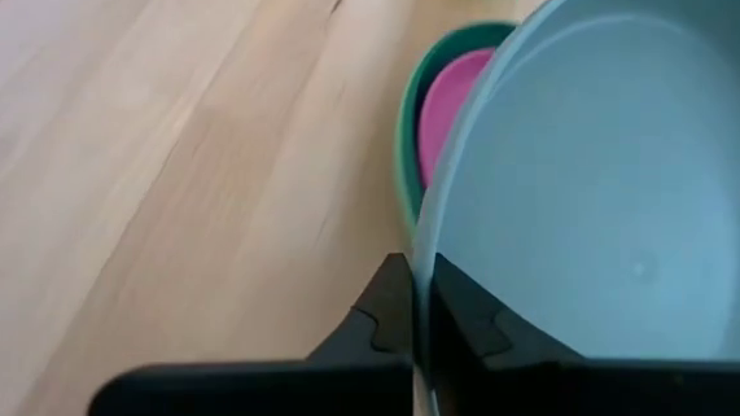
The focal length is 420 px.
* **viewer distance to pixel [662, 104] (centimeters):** 15.1
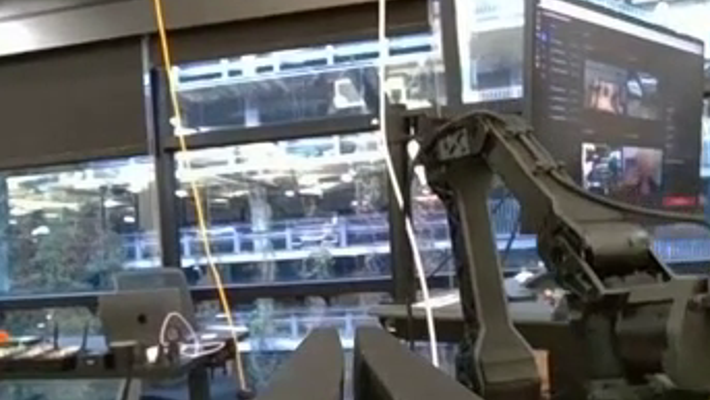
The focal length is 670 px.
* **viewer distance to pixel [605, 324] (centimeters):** 54.5
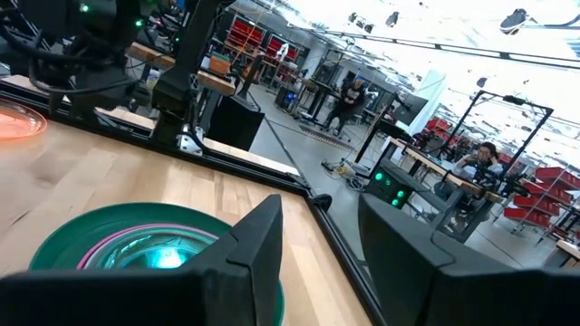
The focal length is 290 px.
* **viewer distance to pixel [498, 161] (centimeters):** 327.4
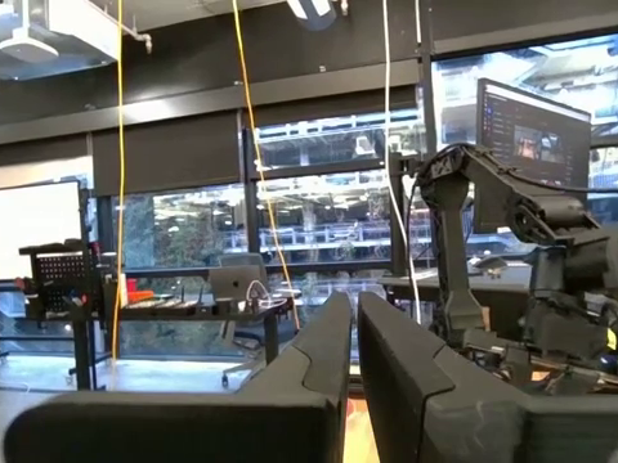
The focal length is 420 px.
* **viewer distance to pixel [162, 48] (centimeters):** 305.7
